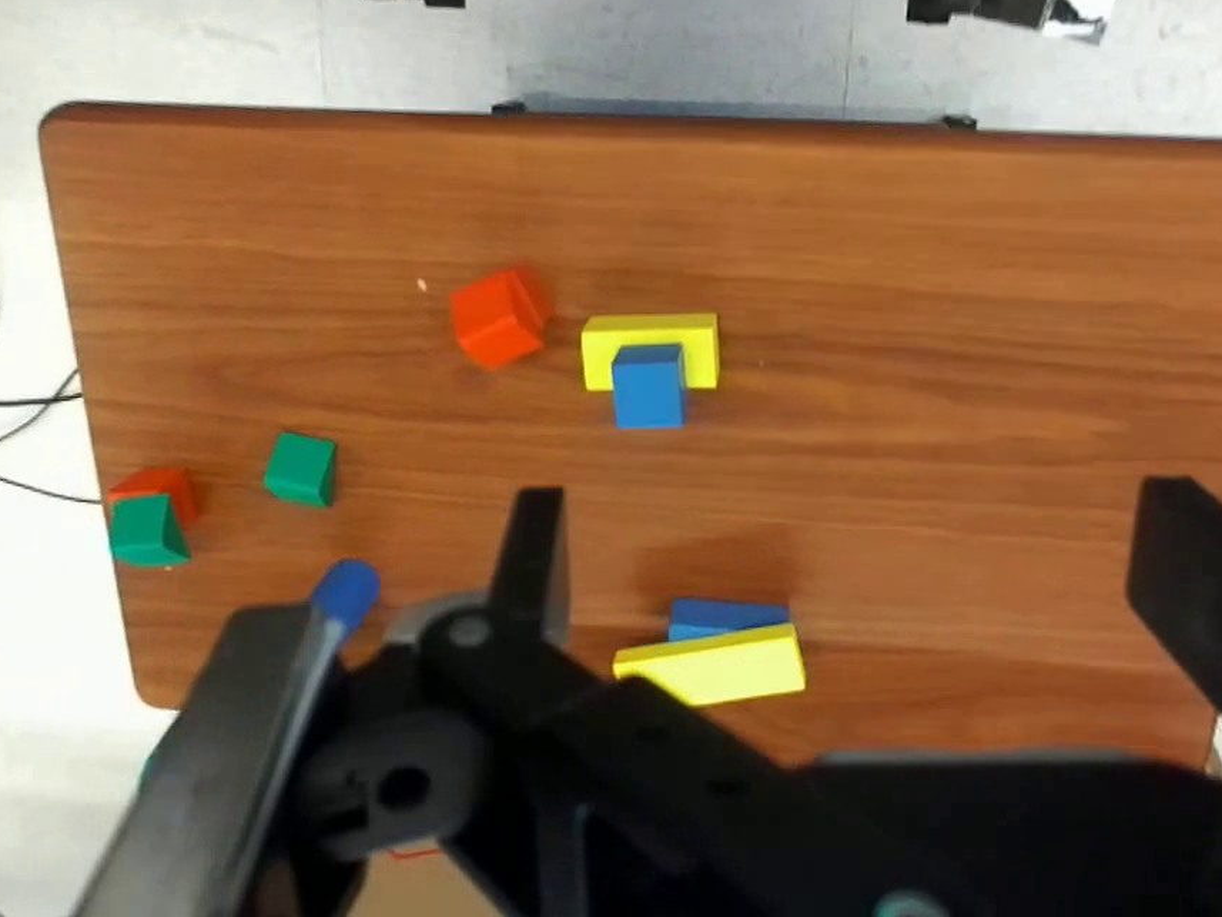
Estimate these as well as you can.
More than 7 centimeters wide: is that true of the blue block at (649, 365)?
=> No
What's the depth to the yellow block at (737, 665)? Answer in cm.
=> Around 50 centimeters
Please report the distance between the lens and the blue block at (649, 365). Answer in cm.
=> Around 44 centimeters
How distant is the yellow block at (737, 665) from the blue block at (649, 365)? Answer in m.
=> Around 0.16 meters
